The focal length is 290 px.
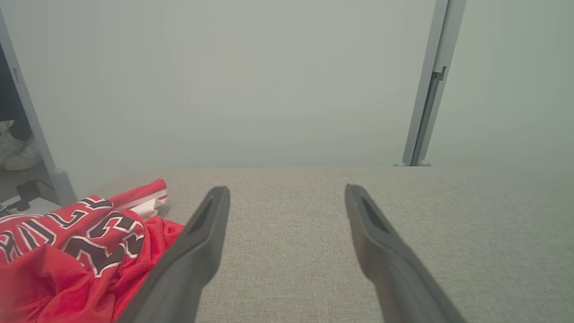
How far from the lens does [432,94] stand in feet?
2.51

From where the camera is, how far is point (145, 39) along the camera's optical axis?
662 mm

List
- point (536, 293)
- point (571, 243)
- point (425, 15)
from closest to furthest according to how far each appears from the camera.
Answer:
point (536, 293) < point (571, 243) < point (425, 15)

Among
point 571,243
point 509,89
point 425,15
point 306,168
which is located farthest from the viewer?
point 509,89

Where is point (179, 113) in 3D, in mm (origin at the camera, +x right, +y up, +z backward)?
(-270, 121, -739)

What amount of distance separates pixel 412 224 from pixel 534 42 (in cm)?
68.7

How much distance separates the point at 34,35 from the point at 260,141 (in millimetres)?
558

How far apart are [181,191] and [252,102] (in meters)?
0.36

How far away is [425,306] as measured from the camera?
0.192 ft

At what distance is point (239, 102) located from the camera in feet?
2.41

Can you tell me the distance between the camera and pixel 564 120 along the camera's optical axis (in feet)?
2.59

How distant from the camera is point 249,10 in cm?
65.0

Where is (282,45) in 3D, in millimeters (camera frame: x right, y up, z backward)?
(-10, 269, -686)

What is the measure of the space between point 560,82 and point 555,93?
0.100ft

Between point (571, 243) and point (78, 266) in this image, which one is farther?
point (571, 243)

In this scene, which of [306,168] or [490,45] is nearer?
[306,168]

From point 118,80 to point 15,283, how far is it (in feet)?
1.95

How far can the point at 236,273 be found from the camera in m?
0.29

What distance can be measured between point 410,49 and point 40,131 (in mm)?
949

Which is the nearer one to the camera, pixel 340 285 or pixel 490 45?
pixel 340 285

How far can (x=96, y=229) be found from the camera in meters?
0.29

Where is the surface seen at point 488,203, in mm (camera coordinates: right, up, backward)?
(285, -59, -399)

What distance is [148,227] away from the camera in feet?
1.01
